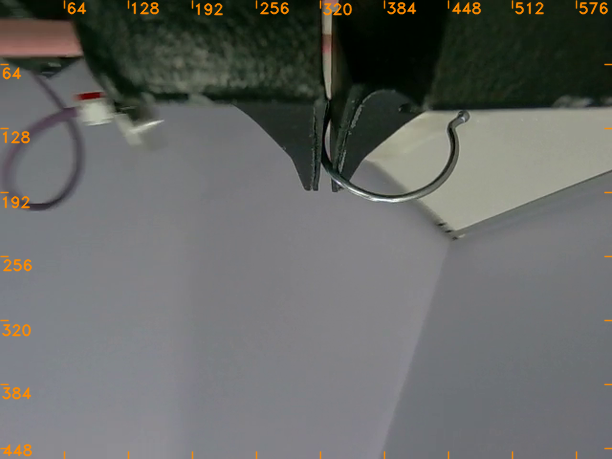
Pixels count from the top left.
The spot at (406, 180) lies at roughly 92.8 cm from the camera.
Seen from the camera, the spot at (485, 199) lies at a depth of 86.1 cm.
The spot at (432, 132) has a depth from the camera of 77.4 cm.
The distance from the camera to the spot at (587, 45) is 3.1 cm.
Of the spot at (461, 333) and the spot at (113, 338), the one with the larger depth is the spot at (461, 333).
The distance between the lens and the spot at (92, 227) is 63.7 cm.
